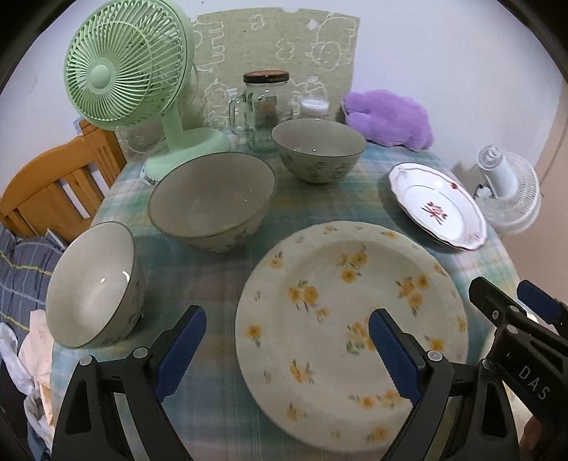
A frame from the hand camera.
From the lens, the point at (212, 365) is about 159 mm away.
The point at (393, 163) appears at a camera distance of 352 mm.
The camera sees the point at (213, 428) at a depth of 125 mm.
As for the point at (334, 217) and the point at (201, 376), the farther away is the point at (334, 217).
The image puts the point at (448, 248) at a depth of 238 mm.
